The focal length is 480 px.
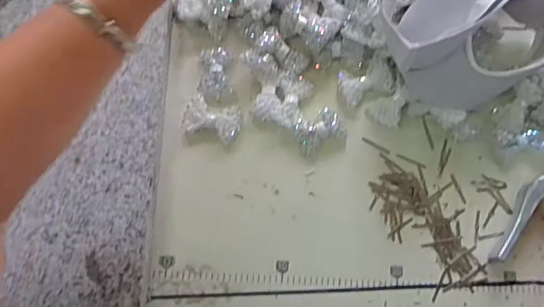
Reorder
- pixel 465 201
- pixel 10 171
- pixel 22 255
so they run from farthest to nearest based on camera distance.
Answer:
pixel 465 201
pixel 22 255
pixel 10 171

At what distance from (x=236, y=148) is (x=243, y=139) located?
0.01 meters

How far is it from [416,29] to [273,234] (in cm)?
22.9

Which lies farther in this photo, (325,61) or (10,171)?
(325,61)

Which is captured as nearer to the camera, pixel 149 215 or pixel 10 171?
pixel 10 171

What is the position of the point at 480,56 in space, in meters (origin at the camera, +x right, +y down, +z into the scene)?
(0.202, -0.095, 0.461)

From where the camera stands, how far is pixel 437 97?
50.9cm

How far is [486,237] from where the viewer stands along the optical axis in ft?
1.41

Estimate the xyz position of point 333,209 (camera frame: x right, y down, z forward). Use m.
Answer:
(0.056, 0.051, 0.435)

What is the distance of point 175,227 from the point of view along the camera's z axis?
1.411 feet

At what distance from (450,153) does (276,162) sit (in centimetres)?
16.6

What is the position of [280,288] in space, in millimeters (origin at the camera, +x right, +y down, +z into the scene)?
(8, 115, 414)

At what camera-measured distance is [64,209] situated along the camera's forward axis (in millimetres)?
408

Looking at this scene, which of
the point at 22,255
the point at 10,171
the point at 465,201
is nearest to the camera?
the point at 10,171

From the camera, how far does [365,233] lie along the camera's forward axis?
0.43 meters

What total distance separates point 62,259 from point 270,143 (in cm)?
20.1

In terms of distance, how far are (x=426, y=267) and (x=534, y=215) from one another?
0.369ft

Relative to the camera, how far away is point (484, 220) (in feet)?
1.42

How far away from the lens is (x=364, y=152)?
0.45m

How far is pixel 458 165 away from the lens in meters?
0.45

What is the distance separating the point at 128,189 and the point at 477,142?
324mm

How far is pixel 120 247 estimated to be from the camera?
39.9 centimetres

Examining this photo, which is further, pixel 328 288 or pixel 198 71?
pixel 198 71
